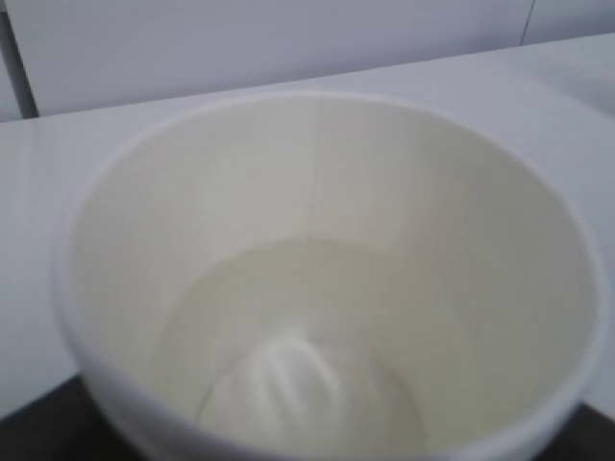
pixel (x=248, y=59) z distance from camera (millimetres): 307
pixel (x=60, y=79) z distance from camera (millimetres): 264
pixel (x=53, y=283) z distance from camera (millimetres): 167
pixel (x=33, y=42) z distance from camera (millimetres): 247
